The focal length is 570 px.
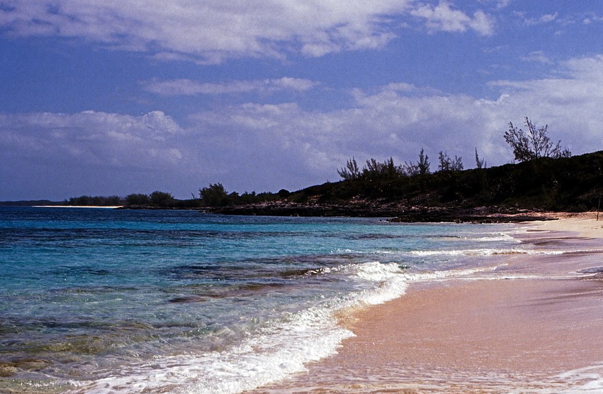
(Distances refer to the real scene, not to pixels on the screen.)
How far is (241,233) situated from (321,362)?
2647 cm

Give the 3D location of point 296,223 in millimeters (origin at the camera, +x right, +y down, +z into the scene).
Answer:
(-384, 2230, 47658)

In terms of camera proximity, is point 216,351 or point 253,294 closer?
point 216,351

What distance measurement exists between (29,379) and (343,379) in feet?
8.81

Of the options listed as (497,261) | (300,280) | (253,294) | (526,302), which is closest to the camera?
(526,302)

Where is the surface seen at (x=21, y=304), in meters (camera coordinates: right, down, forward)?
(-4.34, 1.67, 8.82)

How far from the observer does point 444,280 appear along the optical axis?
1148 centimetres

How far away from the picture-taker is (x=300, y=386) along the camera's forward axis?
14.8 feet

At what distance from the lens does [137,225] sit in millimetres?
44312

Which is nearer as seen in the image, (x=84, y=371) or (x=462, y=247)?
(x=84, y=371)

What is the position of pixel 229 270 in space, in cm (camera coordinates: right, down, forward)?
(-178, 181, 1394)

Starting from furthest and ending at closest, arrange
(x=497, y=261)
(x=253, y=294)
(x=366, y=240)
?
(x=366, y=240) > (x=497, y=261) > (x=253, y=294)

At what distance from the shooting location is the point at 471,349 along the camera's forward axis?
5501 mm

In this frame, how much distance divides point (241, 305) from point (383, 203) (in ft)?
193

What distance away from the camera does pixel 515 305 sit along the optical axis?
311 inches

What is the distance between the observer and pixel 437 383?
4.35m

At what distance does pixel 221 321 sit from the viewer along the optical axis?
738 centimetres

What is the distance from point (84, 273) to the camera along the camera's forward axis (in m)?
13.0

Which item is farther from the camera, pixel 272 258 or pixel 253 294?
pixel 272 258

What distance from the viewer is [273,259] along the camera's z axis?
54.5ft

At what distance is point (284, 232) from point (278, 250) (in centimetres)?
1254

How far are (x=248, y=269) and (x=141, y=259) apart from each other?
159 inches

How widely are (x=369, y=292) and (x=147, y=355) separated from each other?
16.5ft
